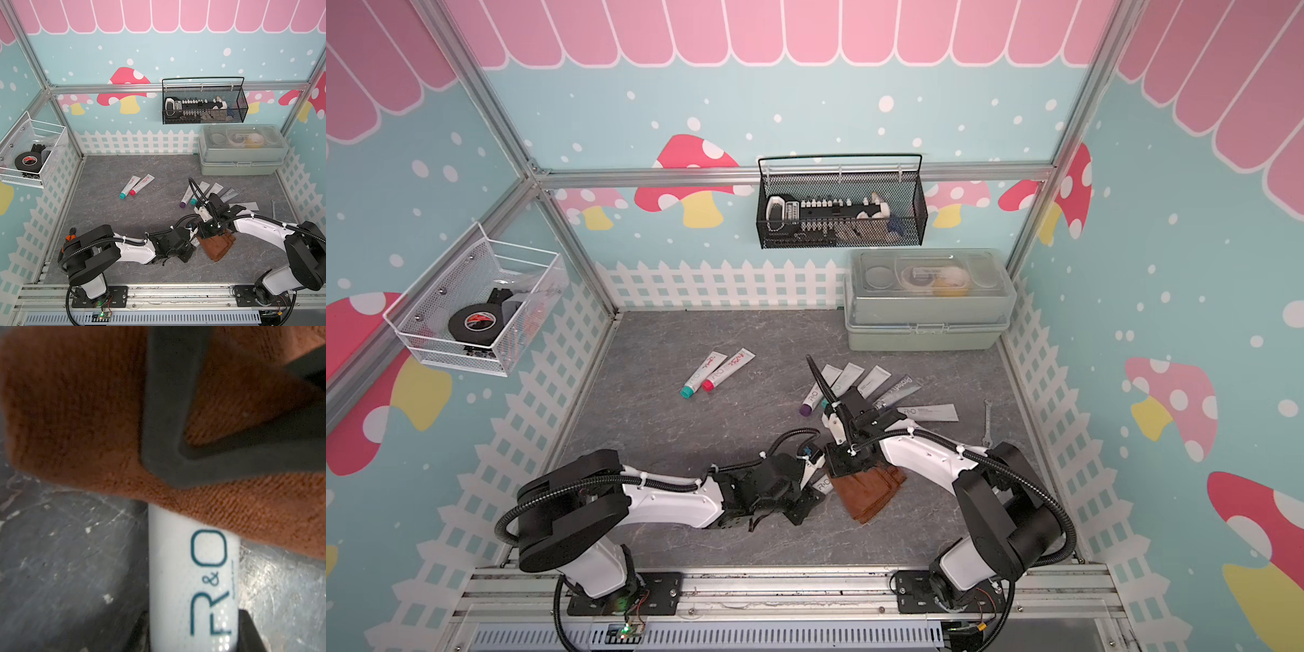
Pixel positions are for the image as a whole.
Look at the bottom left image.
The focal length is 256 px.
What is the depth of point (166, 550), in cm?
8.3
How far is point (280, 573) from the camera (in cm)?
11.8
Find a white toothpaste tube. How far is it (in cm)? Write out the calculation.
Position in the image: (193, 565)
Opposite edges: (149, 612), (238, 612)
Size in the image = 238 - 149 = 89 px
Real size ~ 2.8 cm
Distance from the camera = focal length * real size / size in the image = 256 * 2.8 / 89 = 8.1 cm
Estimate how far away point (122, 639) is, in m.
0.096
